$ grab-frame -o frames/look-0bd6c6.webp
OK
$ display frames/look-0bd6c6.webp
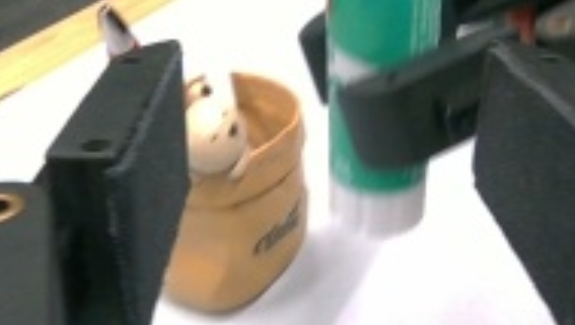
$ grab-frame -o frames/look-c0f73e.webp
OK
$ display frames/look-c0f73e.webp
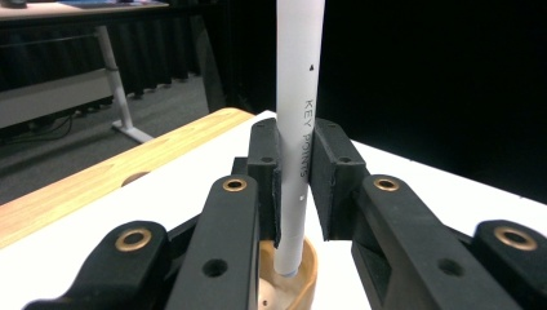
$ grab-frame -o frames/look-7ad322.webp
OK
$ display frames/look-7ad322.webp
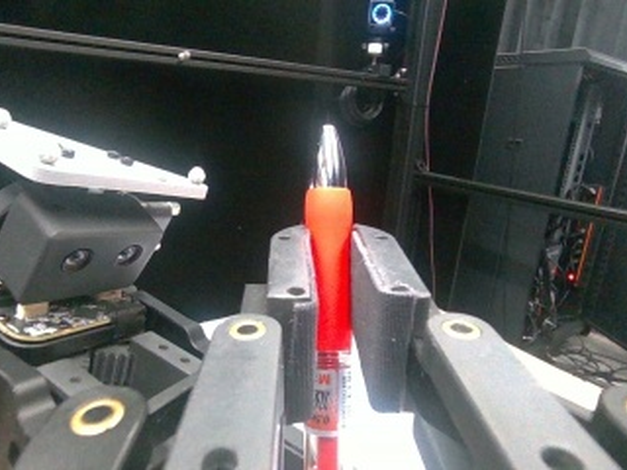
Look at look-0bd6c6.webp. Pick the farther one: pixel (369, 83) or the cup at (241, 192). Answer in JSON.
{"result": "cup at (241, 192)"}
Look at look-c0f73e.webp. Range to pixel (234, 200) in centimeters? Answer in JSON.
{"result_cm": 6.0}
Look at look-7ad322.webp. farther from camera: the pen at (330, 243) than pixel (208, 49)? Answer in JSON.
{"result": false}
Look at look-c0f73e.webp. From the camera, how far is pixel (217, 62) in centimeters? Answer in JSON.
{"result_cm": 136.4}
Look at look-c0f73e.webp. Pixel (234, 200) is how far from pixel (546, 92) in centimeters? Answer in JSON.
{"result_cm": 73.4}
